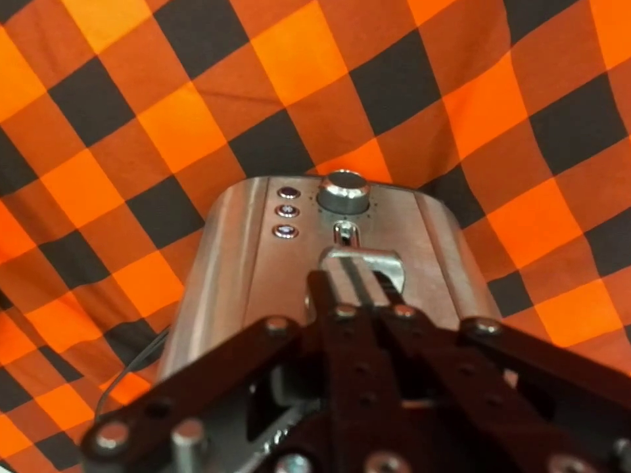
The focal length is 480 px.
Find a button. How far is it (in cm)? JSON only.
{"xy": [288, 211], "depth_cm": 24.8}
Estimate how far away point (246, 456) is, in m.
0.110
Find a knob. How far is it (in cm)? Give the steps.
Location: (343, 188)
Edge pixels: (319, 187), (368, 197)
Size in the image = sqrt((368 - 319)**2 + (197 - 187)**2) = 50 px
Actual size ~ 2.5 cm
Depth = focal length * actual size / size in the image = 480 * 2.5 / 50 = 24.0 cm
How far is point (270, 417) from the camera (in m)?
0.121
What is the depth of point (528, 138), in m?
0.270
